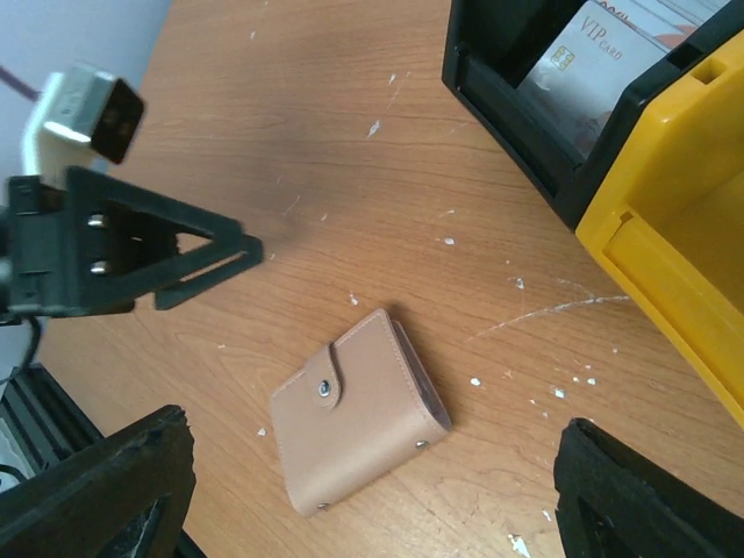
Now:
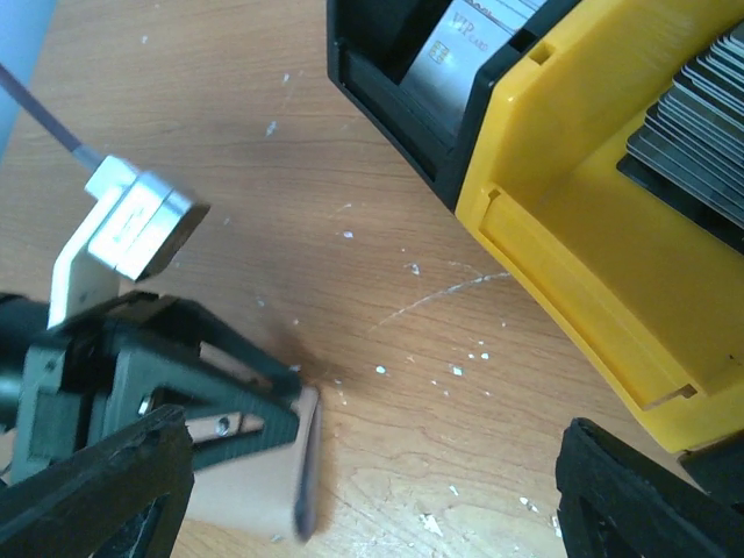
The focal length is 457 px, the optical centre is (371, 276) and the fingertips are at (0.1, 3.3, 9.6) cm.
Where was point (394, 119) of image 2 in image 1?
[511, 126]
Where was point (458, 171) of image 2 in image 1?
[587, 189]
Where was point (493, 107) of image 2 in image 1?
[641, 127]
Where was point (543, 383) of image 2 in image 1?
[657, 417]
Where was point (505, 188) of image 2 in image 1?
[638, 211]
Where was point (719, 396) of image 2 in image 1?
out of view
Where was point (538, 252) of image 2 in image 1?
[673, 283]
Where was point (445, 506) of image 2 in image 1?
[536, 530]
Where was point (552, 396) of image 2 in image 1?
[667, 434]
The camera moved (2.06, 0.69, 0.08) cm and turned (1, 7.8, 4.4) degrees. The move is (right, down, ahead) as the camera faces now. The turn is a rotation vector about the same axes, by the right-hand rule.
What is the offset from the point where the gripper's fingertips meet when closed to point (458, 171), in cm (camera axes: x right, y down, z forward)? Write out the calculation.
Match in image 1: (587, 189)
Lens distortion: small
Corrected for the turn = (587, 189) rotated by (-1, -7.8, -4.4) degrees = (508, 188)
Parallax in x = 508 - 458 = 50 px
Pixels from centre = 508 - 371 = 137 px
Depth = (focal length × move right - pixels from centre × move ahead) / parallax = (457 × 2.06 - 137 × 0.08) / 50 = (941.42 - 10.96) / 50 = 930.46 / 50 = 18.6 cm
Right of the camera = (x - centre x) × depth / focal length = (458 - 371) × 18.6 / 457 = 3.5 cm
Down from the camera = (y - centre y) × depth / focal length = (171 - 276) × 18.6 / 457 = -4.3 cm
From the fingertips = (right, down, depth) - fingertips = (3.5, -4.3, 18.6) - (0.1, 3.3, 9.6) = (3.4, -7.6, 9.0) cm
Between the fingers? no
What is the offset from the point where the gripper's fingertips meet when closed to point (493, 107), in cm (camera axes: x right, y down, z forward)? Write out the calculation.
Match in image 1: (641, 127)
Lens distortion: small
Corrected for the turn = (641, 127) rotated by (-1, -7.8, -4.4) degrees = (551, 129)
Parallax in x = 551 - 493 = 58 px
Pixels from centre = 551 - 371 = 180 px
Depth = (focal length × move right - pixels from centre × move ahead) / parallax = (457 × 2.06 - 180 × 0.08) / 58 = (941.42 - 14.4) / 58 = 927.02 / 58 = 16.0 cm
Right of the camera = (x - centre x) × depth / focal length = (493 - 371) × 16.0 / 457 = 4.3 cm
Down from the camera = (y - centre y) × depth / focal length = (107 - 276) × 16.0 / 457 = -5.9 cm
From the fingertips = (right, down, depth) - fingertips = (4.3, -5.9, 16.0) - (0.1, 3.3, 9.6) = (4.2, -9.2, 6.4) cm
Between the fingers? no
